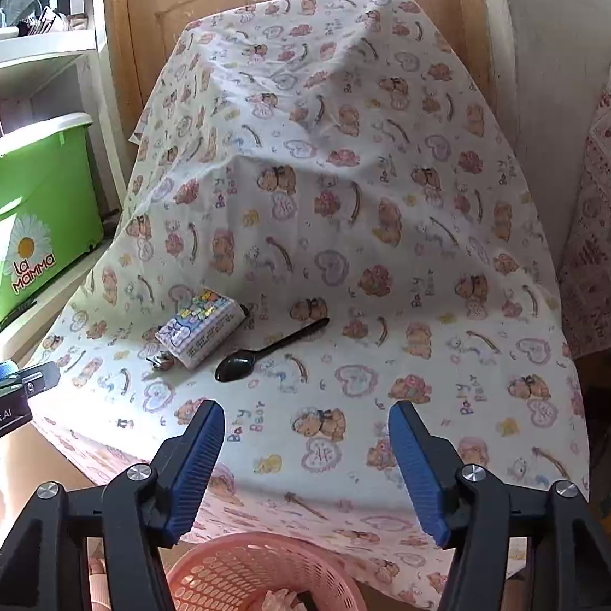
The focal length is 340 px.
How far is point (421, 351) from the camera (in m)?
0.277
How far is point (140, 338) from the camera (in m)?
0.342
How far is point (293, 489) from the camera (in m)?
0.189
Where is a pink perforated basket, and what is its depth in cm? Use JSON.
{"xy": [225, 580], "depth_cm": 37.0}
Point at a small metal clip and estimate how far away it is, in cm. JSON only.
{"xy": [160, 361], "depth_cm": 29.2}
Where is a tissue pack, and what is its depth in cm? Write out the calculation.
Pixel: (201, 329)
Endpoints: (170, 355), (231, 299)
Apparent size = √((231 - 170)² + (355 - 299)²) = 83 px
Physical size ≈ 7.4 cm
Depth = focal length × physical size / apparent size = 340 × 7.4 / 83 = 30.3 cm
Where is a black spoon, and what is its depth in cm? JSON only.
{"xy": [236, 366], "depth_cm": 28.3}
